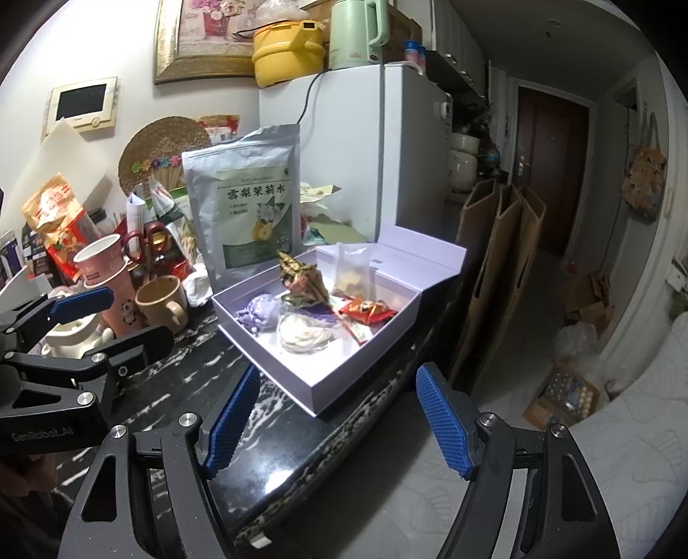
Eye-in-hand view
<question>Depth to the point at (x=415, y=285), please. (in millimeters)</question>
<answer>Maybe 389 mm.</answer>
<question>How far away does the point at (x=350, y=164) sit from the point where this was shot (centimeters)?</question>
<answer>About 62.1 cm from the camera.</answer>
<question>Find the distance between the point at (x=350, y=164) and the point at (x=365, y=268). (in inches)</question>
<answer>Around 14.1 in, point to point.</answer>
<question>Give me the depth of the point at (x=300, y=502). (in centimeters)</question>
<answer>The point at (x=300, y=502) sits about 22.2 cm away.</answer>
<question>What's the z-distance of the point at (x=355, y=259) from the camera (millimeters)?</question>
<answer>412 mm or so.</answer>
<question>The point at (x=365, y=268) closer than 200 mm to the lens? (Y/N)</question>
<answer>N.</answer>
